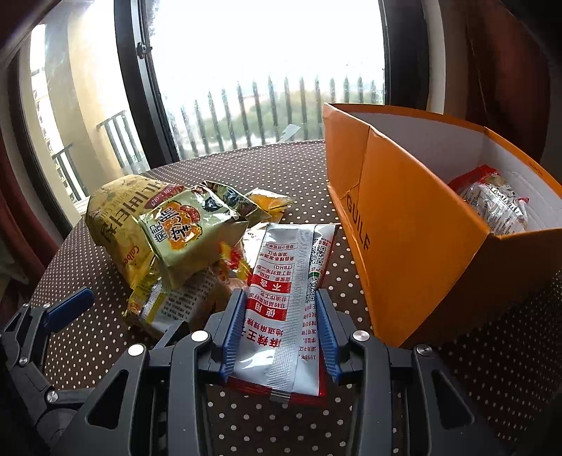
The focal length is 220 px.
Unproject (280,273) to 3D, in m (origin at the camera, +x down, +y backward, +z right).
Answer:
(0.020, -0.132, 0.000)

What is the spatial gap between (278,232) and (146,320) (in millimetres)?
123

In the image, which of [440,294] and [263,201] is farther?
[263,201]

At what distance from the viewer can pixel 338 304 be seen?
16.1 centimetres

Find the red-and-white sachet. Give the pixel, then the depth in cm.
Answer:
(286, 290), 12.4 cm

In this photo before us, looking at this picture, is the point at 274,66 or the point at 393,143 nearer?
the point at 393,143

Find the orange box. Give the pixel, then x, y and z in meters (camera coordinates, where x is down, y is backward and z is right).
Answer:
(414, 245), at (0.002, -0.084, 0.060)

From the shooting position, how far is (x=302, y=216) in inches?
9.65

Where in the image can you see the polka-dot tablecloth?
(87, 337)

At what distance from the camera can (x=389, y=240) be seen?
0.114 metres

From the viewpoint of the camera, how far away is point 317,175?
317 millimetres

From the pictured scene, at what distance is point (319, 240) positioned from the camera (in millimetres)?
143

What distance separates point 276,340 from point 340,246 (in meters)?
0.128

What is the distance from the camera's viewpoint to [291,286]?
0.414ft

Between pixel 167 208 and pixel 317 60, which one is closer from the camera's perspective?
pixel 167 208

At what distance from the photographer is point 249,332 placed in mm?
106

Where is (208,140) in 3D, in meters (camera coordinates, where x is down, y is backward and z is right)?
(-0.327, -0.624, -0.232)

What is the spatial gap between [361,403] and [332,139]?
22.4 cm

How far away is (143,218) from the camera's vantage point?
16.8cm

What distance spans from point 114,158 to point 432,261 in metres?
2.758
